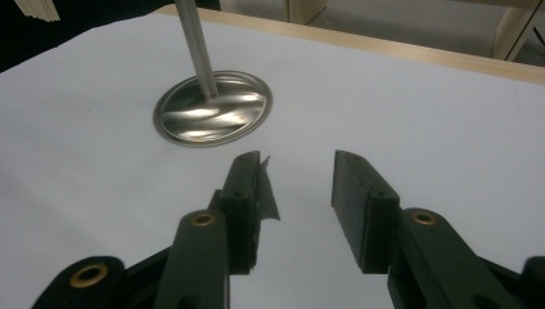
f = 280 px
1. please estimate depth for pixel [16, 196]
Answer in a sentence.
Pixel [16, 196] appears at a camera distance of 27 centimetres.
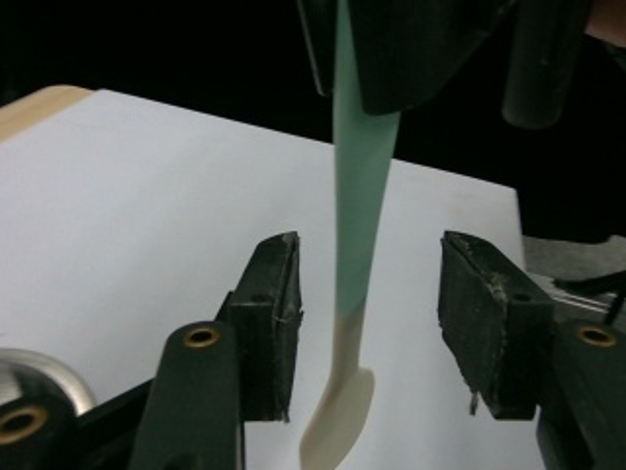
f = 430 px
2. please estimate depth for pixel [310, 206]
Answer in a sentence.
Pixel [310, 206] appears at a camera distance of 39 centimetres.
